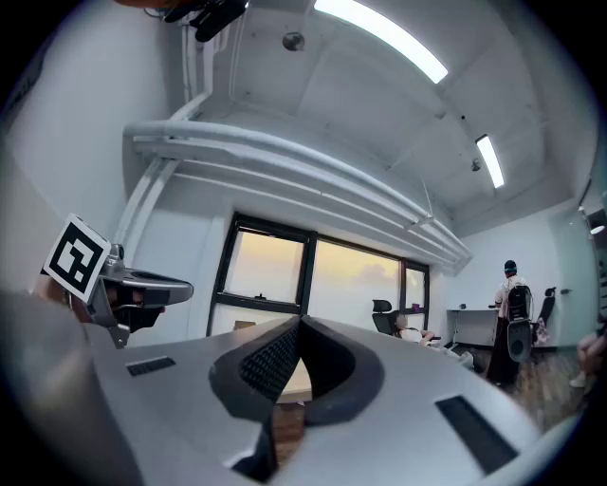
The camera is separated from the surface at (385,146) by 1.669 m.
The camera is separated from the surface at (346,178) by 1.048 m.
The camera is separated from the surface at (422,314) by 2.028 m.
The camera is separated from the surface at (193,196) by 1.070 m.
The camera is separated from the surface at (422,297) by 2.130 m.
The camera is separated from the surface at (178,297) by 0.155 m.
